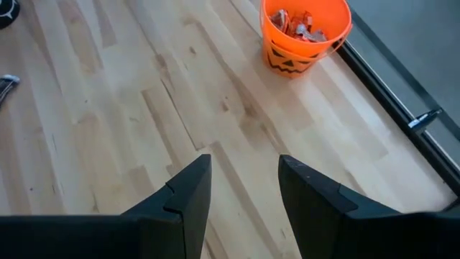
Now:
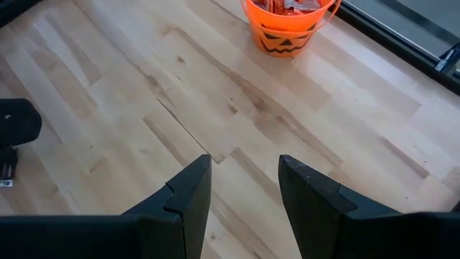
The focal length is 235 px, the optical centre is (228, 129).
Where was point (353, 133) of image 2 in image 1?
[324, 159]
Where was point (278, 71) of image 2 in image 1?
[275, 87]
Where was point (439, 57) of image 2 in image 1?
[415, 116]
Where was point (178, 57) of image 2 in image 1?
[190, 48]
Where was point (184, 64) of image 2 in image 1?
[194, 55]
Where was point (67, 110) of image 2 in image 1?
[74, 62]
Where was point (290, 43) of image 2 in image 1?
[292, 65]
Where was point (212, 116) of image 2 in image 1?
[204, 108]
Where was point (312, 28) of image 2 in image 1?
[314, 56]
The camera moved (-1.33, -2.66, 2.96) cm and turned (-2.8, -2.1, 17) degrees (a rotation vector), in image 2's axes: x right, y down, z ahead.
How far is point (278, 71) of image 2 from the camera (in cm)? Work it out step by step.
Match in image 1: (275, 87)
Lens distortion: small
Without the rotation = (275, 87) rotated by (2.8, 2.1, -17) degrees = (268, 61)
Shift in x = 268 - 278 = -10 px
Pixels from centre = 268 - 228 = 40 px
Depth = (focal length · move right - pixels from centre · move ahead) / shift = (235 · (-1.33) - 40 · 2.96) / (-10) = (-312.55 - 118.4) / (-10) = -430.95 / (-10) = 43.1 cm
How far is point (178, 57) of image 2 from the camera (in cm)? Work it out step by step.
Match in image 1: (190, 48)
Lens distortion: small
Without the rotation = (190, 48) rotated by (2.8, 2.1, -17) degrees = (174, 49)
Shift in y = 49 - 57 = -8 px, too small to triangulate
Depth ≈ 45.1 cm
